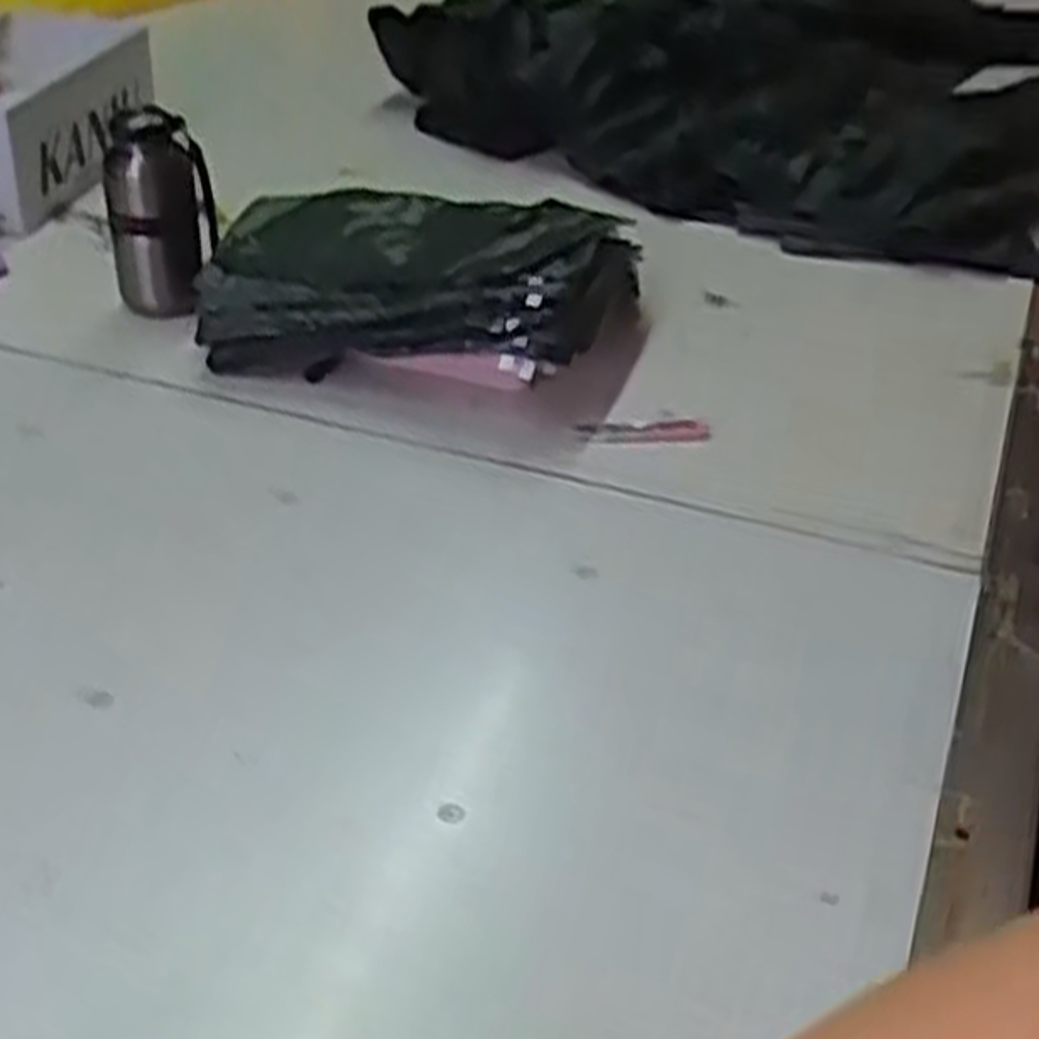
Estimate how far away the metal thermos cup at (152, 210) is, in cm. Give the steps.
Edge pixels: (148, 104), (178, 317)
Actual span ≈ 18.5 cm
Apparent span = √((178 − 148)² + (317 − 104)²) = 215 px
Focal length ≈ 1320 px
Depth = focal length × actual span ÷ apparent span = 1320 × 18.5 ÷ 215 = 113.6 cm
